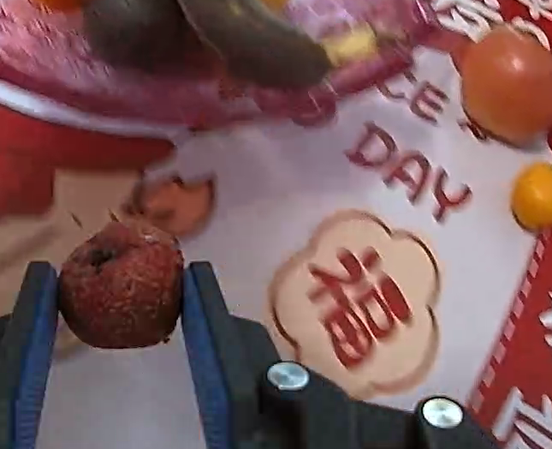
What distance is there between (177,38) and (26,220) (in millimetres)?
115

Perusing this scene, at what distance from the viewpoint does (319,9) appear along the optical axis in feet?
0.990

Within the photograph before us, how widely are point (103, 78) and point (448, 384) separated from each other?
220 mm

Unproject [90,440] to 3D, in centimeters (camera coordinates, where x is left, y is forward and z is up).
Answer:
(6.6, 18.3, -8.6)

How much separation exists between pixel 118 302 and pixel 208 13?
0.532 feet

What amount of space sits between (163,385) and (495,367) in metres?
0.151

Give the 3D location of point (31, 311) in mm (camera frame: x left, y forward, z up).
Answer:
(47, 94, -18)

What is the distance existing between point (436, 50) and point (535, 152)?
0.096 metres

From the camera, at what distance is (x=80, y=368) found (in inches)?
7.69

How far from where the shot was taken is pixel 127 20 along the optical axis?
230 mm

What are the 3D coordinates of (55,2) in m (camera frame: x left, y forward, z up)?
(0.115, 0.244, 0.119)

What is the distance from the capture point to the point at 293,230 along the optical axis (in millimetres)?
245

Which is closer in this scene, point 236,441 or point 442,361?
point 236,441

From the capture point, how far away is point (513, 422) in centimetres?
21.6

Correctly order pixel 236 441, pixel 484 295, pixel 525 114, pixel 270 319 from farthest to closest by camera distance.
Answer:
pixel 525 114 → pixel 484 295 → pixel 270 319 → pixel 236 441

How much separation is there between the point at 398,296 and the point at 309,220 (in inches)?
2.21

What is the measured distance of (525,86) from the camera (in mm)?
264

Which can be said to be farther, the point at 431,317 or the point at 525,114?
the point at 525,114

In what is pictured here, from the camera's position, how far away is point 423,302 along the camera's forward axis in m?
0.239

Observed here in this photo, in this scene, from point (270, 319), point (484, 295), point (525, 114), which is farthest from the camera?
point (525, 114)

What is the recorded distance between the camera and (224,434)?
79 millimetres

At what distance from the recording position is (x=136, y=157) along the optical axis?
0.250 meters
